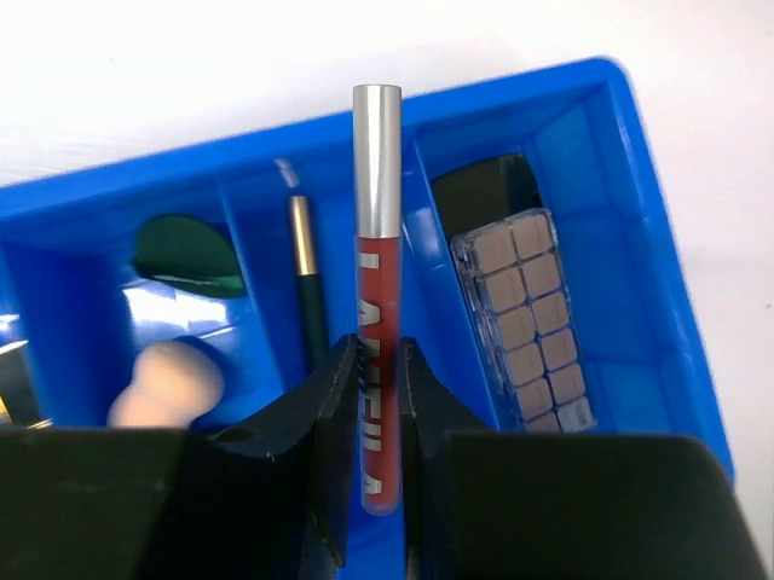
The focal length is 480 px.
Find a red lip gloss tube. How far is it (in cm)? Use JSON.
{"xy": [377, 278], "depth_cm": 13.2}
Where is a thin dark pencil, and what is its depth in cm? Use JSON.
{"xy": [312, 302], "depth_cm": 23.2}
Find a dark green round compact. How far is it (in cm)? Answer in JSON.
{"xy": [182, 251], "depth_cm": 19.9}
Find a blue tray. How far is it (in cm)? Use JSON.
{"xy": [508, 91], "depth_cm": 18.7}
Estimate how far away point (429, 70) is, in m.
0.267
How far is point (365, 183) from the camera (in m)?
0.128
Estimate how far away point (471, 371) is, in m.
0.217
